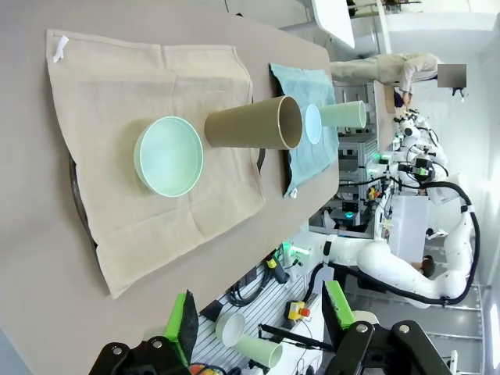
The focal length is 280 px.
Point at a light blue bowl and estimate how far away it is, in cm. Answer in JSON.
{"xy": [169, 150], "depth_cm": 43.3}
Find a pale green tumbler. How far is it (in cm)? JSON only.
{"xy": [346, 115], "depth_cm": 84.6}
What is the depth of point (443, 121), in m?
3.707
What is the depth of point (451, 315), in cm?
279.4
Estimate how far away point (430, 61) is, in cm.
200.4
